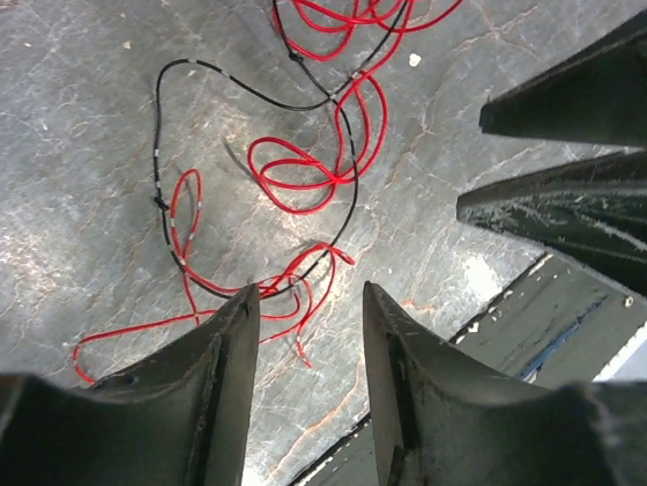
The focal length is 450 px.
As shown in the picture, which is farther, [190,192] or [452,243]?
[452,243]

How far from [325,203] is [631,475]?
19.5 cm

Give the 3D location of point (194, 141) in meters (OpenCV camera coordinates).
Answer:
(-0.055, -0.043, 0.191)

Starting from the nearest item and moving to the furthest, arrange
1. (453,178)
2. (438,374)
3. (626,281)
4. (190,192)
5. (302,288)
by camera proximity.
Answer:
(438,374), (626,281), (190,192), (302,288), (453,178)

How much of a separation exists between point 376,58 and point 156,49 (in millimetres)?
102

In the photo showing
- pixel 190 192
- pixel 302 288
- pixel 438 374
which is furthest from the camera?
pixel 302 288

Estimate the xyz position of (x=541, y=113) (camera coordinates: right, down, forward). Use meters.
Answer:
(0.080, -0.047, 0.166)

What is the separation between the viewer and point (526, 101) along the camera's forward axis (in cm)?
16.4

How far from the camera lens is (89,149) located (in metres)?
0.175

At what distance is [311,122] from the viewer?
0.211 m

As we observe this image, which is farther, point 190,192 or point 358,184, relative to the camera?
point 358,184

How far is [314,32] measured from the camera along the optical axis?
0.205 metres

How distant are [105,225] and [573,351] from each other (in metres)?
0.309

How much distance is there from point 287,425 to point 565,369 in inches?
8.09

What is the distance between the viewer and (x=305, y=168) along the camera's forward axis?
0.214 meters

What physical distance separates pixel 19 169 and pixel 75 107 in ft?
0.103

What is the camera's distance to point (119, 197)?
183 millimetres

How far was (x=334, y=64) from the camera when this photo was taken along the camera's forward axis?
0.211m

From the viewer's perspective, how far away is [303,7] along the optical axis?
7.89 inches

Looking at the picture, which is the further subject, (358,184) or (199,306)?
(358,184)

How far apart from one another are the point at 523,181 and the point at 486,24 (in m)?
0.146

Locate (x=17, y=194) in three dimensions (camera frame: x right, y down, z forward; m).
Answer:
(-0.115, -0.018, 0.167)

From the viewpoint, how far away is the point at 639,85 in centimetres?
14.5
